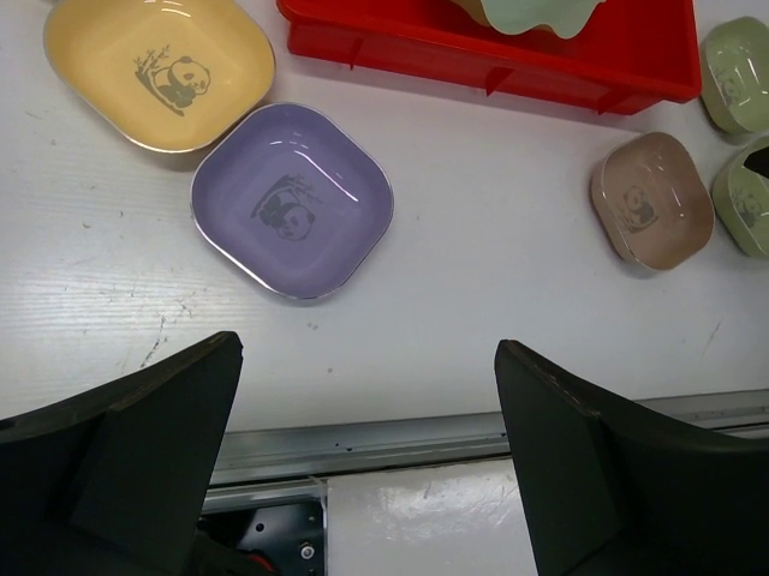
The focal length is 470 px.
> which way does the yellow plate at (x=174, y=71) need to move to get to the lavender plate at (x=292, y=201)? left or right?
right
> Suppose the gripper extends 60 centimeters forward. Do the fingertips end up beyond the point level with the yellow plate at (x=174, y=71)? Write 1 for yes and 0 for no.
1
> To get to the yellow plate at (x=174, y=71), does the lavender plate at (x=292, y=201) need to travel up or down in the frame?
up
